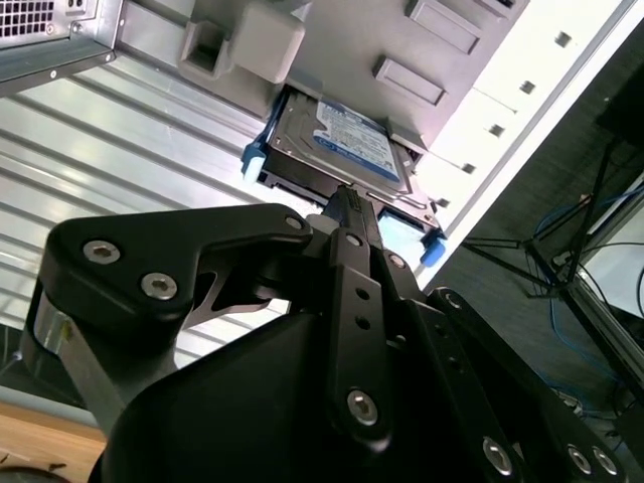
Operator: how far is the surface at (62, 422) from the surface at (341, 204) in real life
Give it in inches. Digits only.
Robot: 40.5
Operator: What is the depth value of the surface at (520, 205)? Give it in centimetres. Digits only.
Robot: 129.3
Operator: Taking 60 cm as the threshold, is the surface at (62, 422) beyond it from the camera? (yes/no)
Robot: yes
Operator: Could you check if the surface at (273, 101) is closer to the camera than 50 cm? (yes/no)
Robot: yes
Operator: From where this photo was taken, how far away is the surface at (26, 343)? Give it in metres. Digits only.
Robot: 0.084
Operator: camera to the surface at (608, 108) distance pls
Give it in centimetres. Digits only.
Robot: 111.8
